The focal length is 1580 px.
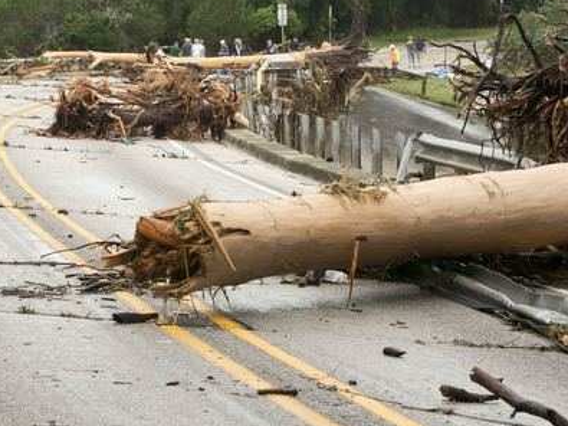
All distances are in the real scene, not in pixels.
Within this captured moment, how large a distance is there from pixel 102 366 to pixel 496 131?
6.97m

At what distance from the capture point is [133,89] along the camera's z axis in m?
32.1

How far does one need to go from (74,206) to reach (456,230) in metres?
7.04

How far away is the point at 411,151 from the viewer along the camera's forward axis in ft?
50.3

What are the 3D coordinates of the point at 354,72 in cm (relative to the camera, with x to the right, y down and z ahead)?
(164, -326, 3656)

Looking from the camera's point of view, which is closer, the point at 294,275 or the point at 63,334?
the point at 63,334

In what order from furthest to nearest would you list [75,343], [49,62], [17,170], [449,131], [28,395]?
1. [49,62]
2. [449,131]
3. [17,170]
4. [75,343]
5. [28,395]

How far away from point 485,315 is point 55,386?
133 inches

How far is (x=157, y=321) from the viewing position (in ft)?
31.7

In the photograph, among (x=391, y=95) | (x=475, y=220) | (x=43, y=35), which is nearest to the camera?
(x=475, y=220)

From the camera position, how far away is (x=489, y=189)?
10.9 meters

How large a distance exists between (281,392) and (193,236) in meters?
1.88

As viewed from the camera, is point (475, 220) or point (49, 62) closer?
point (475, 220)

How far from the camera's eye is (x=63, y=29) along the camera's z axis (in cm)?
7710

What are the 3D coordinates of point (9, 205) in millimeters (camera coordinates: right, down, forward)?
(-2898, -85, 16709)

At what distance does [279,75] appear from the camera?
3289 cm

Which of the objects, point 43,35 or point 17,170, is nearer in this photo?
point 17,170

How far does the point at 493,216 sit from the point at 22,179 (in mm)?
10508

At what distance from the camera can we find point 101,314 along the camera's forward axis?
996 centimetres

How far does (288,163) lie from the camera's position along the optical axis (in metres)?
23.8

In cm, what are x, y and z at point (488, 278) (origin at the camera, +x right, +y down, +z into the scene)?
(139, 45, 1077)

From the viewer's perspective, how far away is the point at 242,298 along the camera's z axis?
1064 centimetres

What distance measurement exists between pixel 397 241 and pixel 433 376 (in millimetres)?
2307
